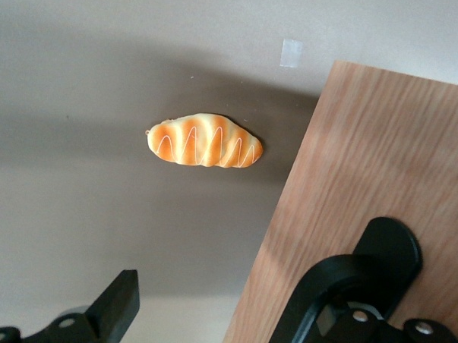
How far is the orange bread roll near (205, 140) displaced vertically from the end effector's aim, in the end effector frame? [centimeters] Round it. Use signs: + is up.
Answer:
5
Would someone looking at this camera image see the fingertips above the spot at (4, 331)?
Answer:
yes
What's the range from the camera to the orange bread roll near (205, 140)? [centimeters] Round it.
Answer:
32
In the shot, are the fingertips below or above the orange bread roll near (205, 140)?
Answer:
below
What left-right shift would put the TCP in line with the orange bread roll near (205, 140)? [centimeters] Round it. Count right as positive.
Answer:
-3
